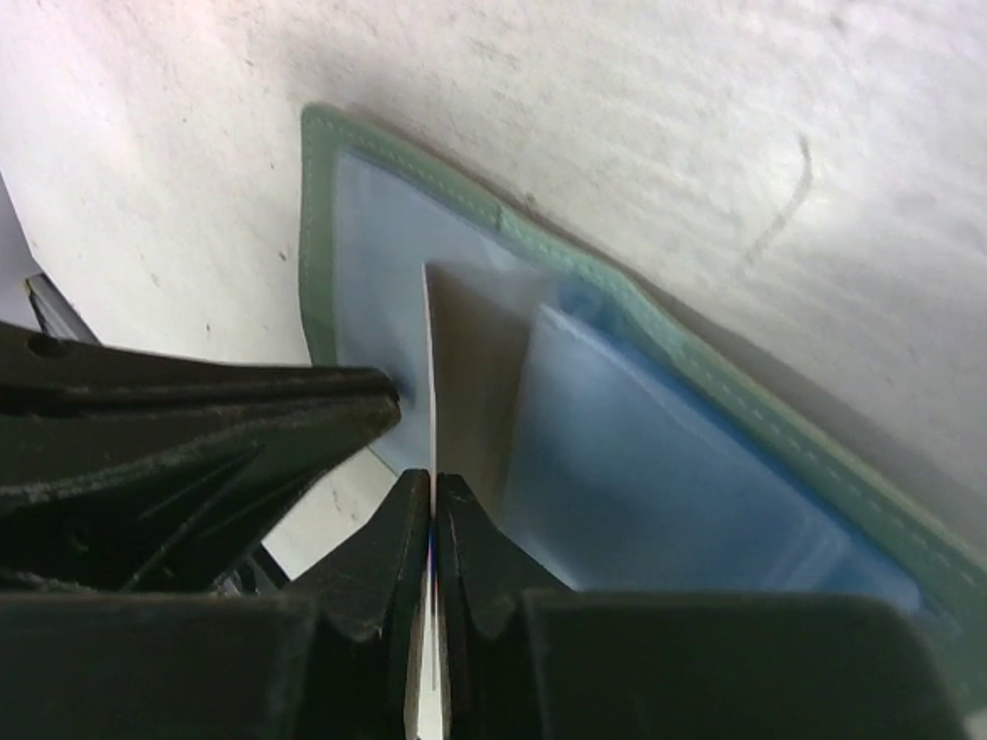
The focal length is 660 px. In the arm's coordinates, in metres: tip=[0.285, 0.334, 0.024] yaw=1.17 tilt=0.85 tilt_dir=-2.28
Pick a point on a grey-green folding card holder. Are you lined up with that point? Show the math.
Grey-green folding card holder: pixel (375, 192)
Going straight down, the gripper lands at: (479, 455)
Error right in the image ≈ -0.037 m
Error up in the image ≈ 0.054 m
Image right, in the arm's axes = (cos(yaw), sin(yaw)) = (cos(1.17), sin(1.17)) = (0.390, 0.921)
Image up, in the arm's axes = (-sin(yaw), cos(yaw)) = (-0.921, 0.390)
Move = error right × image right + error up × image up = -0.037 × (0.390, 0.921) + 0.054 × (-0.921, 0.390) = (-0.064, -0.013) m
New position = tip + move = (0.285, 0.334) + (-0.064, -0.013) = (0.221, 0.321) m
Length of the move = √((-0.064)² + (-0.013)²) = 0.065 m
Lined up (within 0.02 m)? 0.065 ≥ 0.02, so no
